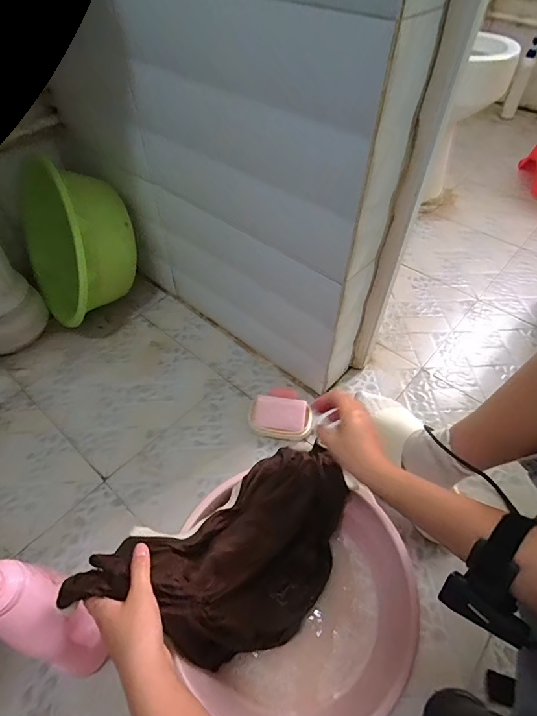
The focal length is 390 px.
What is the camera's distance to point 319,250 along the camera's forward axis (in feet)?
1.915

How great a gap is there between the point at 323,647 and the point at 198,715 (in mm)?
281

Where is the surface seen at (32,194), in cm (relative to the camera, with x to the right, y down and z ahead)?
(-53.8, -37.4, 90.0)

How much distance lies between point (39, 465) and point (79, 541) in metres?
0.178

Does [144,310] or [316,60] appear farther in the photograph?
[144,310]

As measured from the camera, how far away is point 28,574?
45.5 centimetres

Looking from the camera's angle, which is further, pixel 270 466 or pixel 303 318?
pixel 303 318

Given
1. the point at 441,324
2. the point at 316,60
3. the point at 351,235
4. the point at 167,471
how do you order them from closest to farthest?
the point at 316,60 → the point at 351,235 → the point at 167,471 → the point at 441,324

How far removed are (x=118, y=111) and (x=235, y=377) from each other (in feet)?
1.830

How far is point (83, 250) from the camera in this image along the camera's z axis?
2.492 ft

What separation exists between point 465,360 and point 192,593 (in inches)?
29.63

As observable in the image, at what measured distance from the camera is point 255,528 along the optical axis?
0.533 m

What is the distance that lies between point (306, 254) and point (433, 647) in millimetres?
588

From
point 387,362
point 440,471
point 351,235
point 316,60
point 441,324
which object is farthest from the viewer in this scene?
point 441,324

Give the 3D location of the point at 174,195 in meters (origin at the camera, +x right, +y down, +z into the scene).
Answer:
(-0.182, -0.315, 0.764)

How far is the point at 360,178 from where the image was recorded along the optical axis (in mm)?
471

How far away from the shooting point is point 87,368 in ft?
2.904

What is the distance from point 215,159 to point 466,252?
3.031 feet

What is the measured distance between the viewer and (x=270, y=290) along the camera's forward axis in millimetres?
742

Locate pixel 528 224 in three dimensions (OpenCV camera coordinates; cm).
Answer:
(90.1, -46.1, 136.3)

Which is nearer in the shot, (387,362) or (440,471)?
(440,471)

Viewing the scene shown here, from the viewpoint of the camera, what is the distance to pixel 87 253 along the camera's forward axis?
0.768 metres

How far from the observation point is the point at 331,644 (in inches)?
20.74
